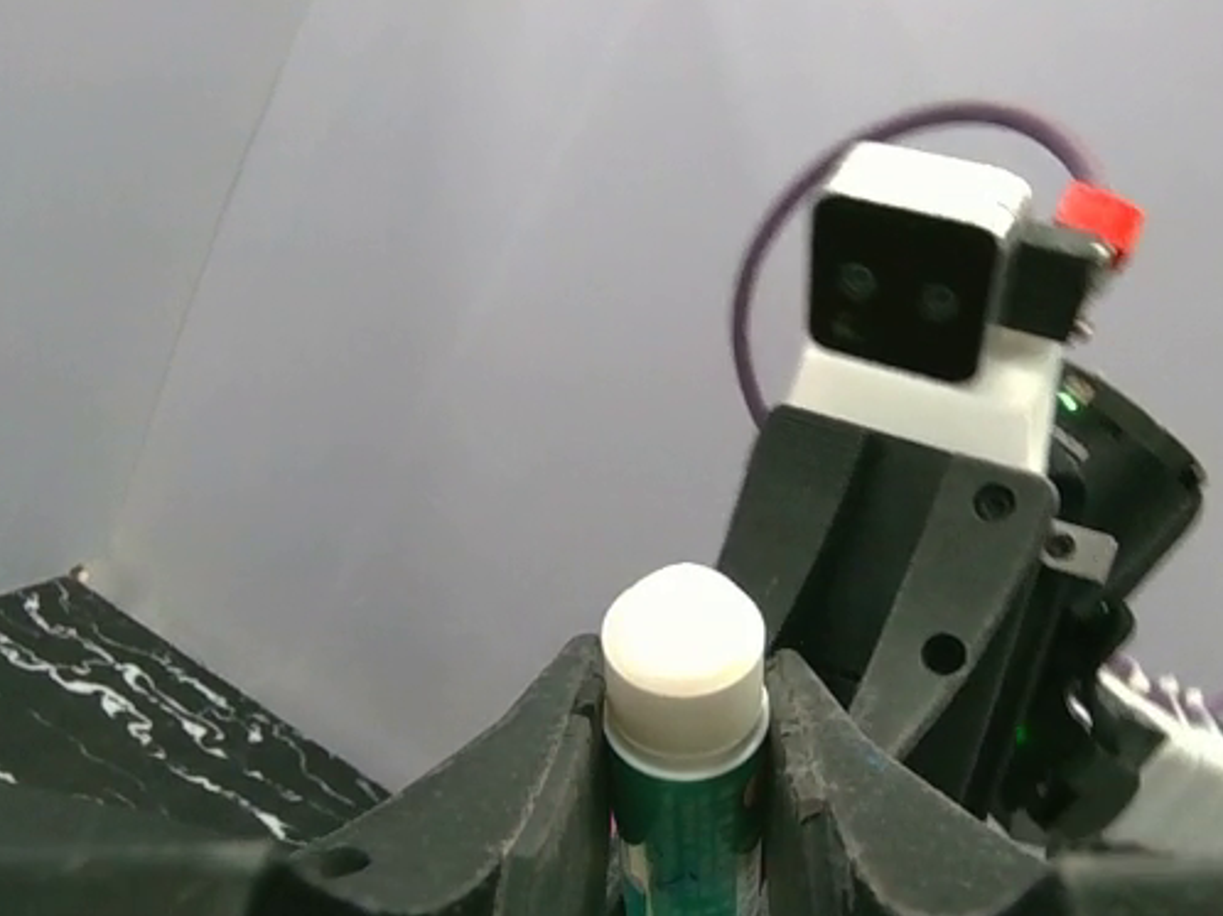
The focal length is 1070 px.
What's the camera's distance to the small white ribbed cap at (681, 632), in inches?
Somewhere near 4.5 in.

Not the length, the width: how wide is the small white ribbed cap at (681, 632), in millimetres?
Roughly 17 mm.

